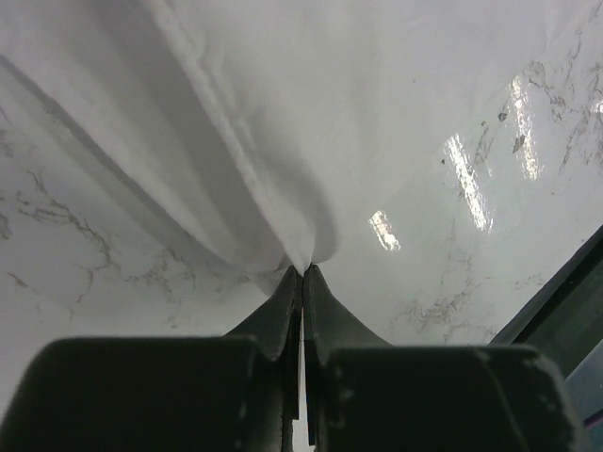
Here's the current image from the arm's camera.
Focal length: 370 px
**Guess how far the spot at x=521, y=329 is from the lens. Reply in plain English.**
Seen from the camera, the spot at x=521, y=329 lies at a depth of 30.5 centimetres.

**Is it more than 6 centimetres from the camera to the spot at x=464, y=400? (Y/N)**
N.

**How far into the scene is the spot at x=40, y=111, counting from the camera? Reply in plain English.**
The camera is separated from the spot at x=40, y=111 by 10.5 centimetres.

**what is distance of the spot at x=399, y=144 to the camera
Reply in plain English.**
The camera sees the spot at x=399, y=144 at a depth of 17.3 centimetres.

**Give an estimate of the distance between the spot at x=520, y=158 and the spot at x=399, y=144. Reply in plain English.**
The spot at x=520, y=158 and the spot at x=399, y=144 are 9.4 centimetres apart.

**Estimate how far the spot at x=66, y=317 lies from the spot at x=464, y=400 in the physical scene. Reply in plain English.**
A straight line from the spot at x=464, y=400 to the spot at x=66, y=317 would be 14.3 centimetres long.

